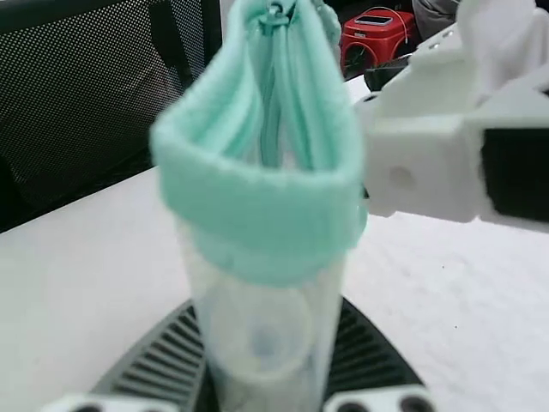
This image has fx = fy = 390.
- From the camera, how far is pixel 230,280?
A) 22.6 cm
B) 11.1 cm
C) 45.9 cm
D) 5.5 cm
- B)
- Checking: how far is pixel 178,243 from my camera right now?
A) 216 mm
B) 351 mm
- B)
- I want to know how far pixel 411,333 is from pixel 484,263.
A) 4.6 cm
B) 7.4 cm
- B)
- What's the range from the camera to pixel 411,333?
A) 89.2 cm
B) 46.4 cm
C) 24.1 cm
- C)
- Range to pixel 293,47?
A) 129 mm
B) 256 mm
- A)
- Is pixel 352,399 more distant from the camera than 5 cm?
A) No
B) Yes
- B)
